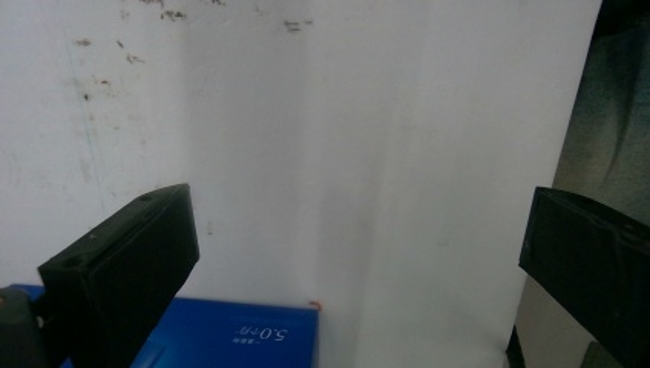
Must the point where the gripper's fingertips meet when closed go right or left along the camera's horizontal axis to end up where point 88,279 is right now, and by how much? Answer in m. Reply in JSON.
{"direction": "left", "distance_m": 0.050}

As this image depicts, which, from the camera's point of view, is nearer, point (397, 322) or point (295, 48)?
point (295, 48)

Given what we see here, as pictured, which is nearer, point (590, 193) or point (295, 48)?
point (295, 48)

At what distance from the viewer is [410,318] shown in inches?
9.59

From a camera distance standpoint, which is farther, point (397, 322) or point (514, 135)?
point (397, 322)

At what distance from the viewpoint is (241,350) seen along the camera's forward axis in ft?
0.684

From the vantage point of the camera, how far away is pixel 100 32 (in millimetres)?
193

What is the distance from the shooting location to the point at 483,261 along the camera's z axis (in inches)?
8.81

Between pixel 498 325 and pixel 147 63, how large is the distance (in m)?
0.293

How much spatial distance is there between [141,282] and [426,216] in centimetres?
18.0

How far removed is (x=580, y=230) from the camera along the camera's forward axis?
0.235 ft

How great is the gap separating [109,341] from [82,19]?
0.681ft

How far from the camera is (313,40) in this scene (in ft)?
0.613

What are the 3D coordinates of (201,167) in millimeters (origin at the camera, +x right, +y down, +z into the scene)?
(-81, -11, 217)

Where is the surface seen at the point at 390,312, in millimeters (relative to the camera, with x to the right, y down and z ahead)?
(47, 93, 243)

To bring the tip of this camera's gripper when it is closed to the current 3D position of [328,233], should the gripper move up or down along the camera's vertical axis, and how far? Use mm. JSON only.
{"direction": "down", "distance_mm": 26}

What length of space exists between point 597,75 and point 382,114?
267 millimetres

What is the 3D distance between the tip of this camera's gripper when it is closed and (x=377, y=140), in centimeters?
9.8

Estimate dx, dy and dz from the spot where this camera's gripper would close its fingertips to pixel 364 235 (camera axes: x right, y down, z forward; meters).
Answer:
(0.016, 0.027, 0.110)

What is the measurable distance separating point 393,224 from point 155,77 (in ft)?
0.571

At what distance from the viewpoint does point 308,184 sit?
0.706ft

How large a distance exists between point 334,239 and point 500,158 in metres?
0.116

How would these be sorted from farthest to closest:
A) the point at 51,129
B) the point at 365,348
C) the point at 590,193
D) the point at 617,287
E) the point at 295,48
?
1. the point at 590,193
2. the point at 365,348
3. the point at 51,129
4. the point at 295,48
5. the point at 617,287

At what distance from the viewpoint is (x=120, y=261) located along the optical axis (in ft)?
0.206

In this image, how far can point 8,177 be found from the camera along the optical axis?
0.230 m

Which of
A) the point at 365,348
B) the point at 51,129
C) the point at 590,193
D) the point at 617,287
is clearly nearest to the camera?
the point at 617,287

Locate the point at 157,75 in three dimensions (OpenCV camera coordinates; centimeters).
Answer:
(-10.1, -6.5, 19.9)
